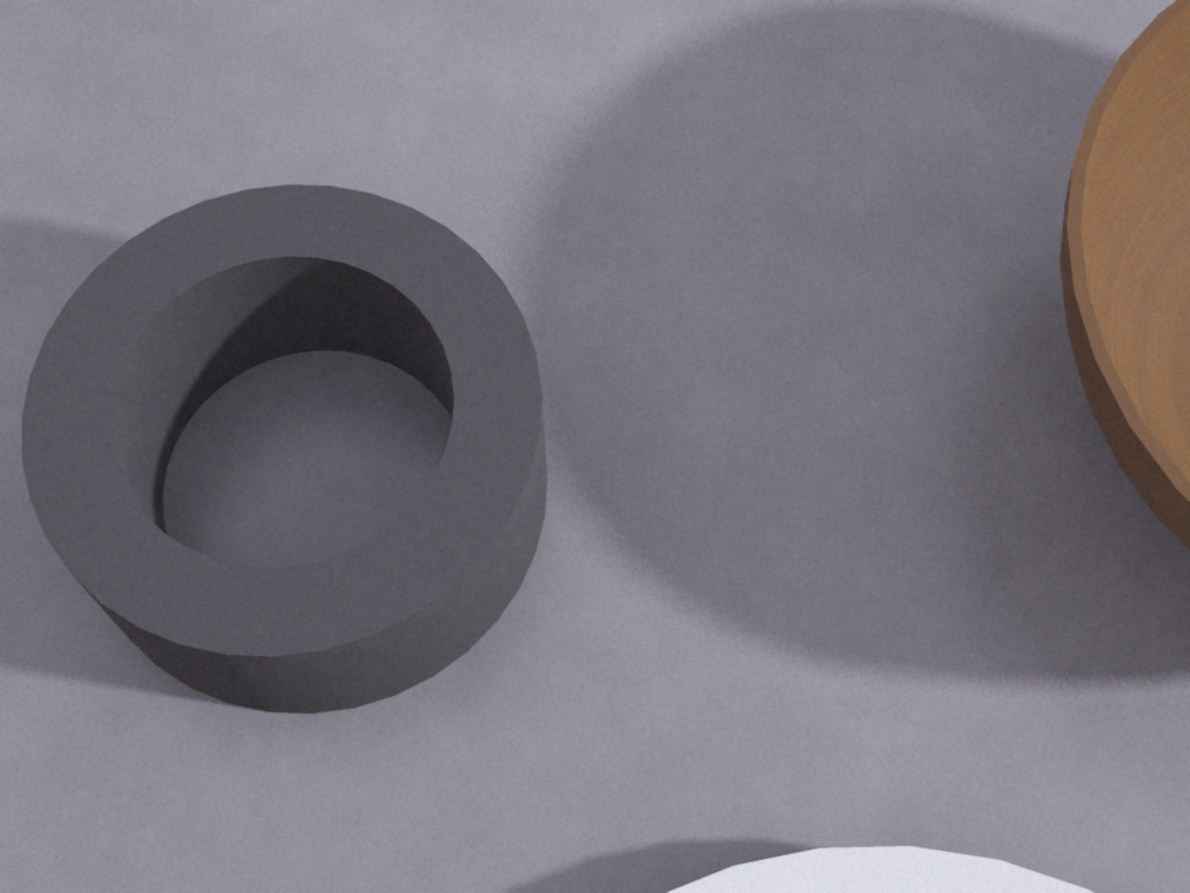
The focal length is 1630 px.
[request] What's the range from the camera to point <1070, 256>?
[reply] 352 millimetres.
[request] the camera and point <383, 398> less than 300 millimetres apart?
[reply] No.
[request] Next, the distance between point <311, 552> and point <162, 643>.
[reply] 59 millimetres.
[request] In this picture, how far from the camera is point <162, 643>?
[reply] 347 millimetres.
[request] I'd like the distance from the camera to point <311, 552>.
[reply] 399 millimetres.
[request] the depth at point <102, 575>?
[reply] 346 millimetres.
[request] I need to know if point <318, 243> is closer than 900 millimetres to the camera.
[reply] Yes.
